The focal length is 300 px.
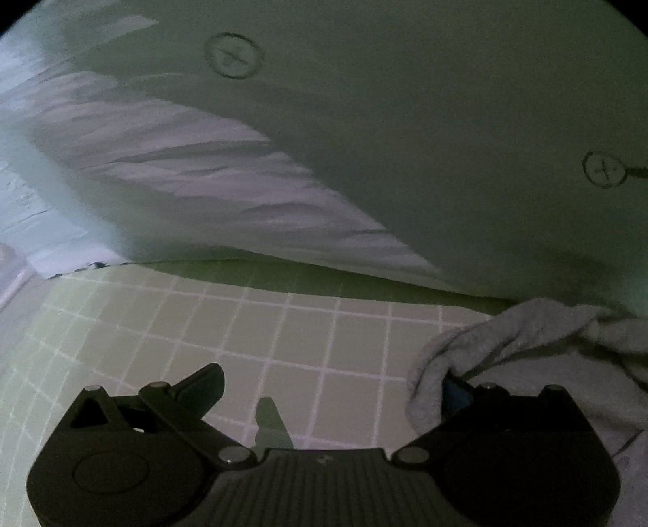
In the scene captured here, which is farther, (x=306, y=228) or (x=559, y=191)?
(x=306, y=228)

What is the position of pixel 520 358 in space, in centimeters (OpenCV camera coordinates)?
(12.4, 3.9, 16.9)

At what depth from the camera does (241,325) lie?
22.3 centimetres

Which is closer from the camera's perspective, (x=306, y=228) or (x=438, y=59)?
(x=438, y=59)

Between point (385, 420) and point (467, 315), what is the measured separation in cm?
10.2

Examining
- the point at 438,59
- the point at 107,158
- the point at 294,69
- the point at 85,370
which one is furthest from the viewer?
the point at 85,370

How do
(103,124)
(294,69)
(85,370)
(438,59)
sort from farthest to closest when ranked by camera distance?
(85,370) → (103,124) → (294,69) → (438,59)

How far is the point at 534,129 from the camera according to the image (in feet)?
0.338

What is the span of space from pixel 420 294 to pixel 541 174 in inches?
5.11

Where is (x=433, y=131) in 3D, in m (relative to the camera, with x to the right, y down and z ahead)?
(0.050, -0.081, 0.127)

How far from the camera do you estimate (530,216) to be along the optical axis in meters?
0.149

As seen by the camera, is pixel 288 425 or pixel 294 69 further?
pixel 288 425

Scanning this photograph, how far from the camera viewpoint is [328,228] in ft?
0.654

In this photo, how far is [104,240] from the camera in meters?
0.284

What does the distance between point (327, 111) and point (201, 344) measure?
180 mm

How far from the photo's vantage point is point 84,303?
25.4cm

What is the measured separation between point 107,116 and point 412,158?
0.207 meters

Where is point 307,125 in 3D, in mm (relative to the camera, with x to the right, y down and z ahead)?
(-13, -91, 142)

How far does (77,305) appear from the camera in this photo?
25.2 centimetres

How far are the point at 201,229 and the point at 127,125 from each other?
0.106m

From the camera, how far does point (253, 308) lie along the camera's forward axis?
0.233 m

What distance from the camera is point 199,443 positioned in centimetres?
6.4
